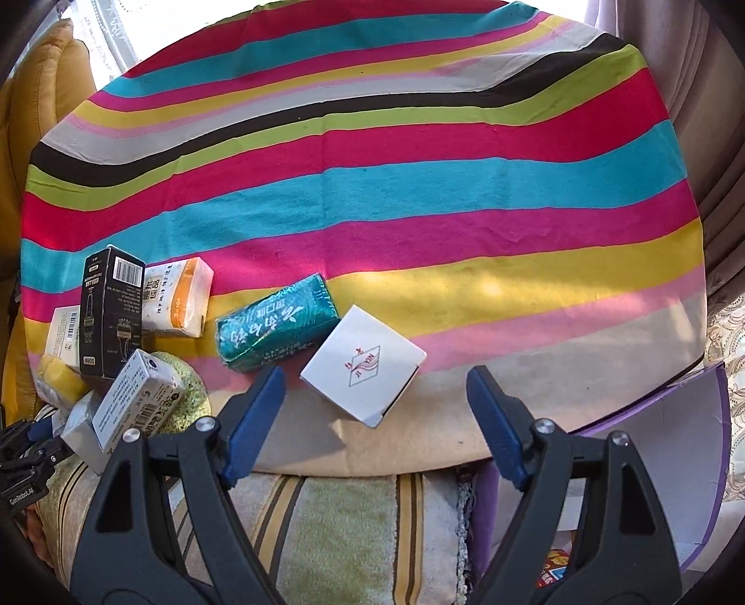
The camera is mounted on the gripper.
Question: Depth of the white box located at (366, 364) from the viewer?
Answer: roughly 11.6cm

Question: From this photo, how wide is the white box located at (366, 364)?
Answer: roughly 3.9cm

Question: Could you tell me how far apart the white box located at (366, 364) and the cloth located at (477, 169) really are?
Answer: roughly 19.7cm

